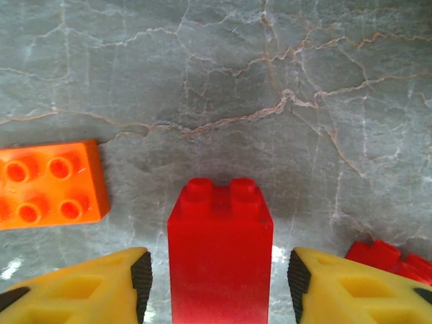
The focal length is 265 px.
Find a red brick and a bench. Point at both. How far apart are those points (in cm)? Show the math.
Red brick: pixel (220, 249), depth ≈ 7.9 cm
Bench: pixel (270, 81), depth ≈ 9.7 cm
Difference in the image plane ≈ 5.9 cm
Depth difference = 9.7 - 7.9 = 1.8 cm
Distance = √(difference in the image plane² + depth difference²) = √(5.9² + 1.8²) = 6.2 cm
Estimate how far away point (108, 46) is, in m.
0.10
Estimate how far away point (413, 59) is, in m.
0.09
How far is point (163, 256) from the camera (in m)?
0.12
